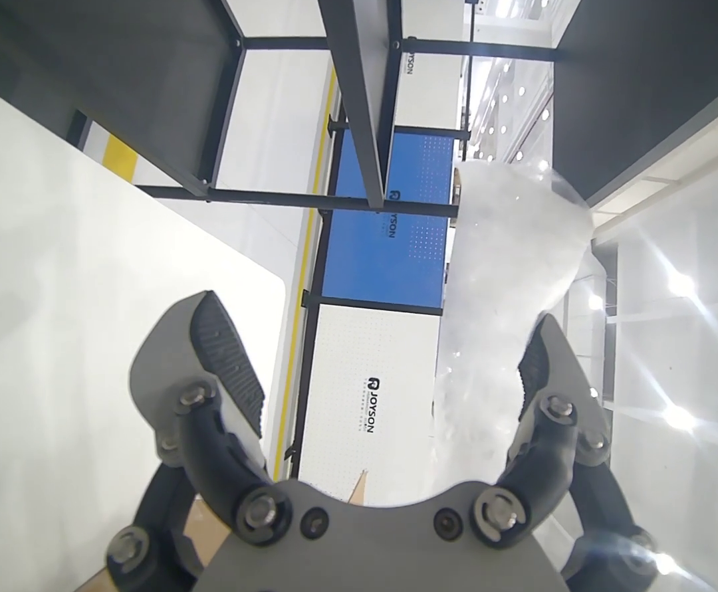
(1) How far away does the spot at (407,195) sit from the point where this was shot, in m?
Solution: approx. 2.49 meters
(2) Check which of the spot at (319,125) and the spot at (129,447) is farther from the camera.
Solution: the spot at (319,125)
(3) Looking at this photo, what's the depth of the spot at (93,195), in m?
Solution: approx. 0.21 meters
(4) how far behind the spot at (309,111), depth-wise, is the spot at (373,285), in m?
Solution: approx. 0.36 meters
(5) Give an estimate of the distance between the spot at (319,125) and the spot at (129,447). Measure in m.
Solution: approx. 2.54 meters
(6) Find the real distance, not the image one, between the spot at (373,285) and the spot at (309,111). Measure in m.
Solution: approx. 1.28 meters
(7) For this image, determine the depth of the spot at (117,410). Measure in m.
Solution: approx. 0.24 meters
